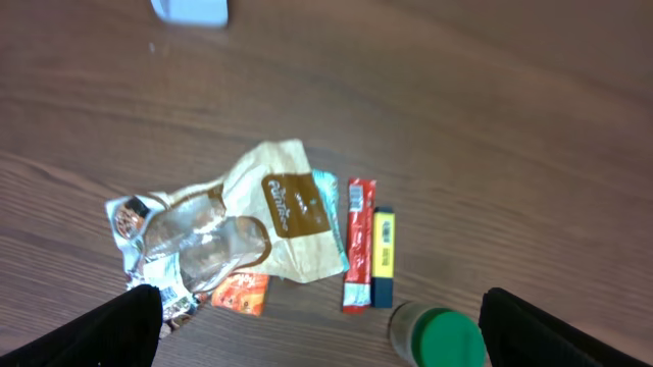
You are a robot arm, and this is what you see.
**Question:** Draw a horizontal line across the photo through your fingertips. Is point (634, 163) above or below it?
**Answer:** above

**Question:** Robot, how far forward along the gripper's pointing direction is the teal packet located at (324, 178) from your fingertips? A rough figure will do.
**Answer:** 11 in

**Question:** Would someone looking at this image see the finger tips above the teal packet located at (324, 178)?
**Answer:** no

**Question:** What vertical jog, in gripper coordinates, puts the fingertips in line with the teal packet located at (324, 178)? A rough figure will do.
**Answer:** down 3 in

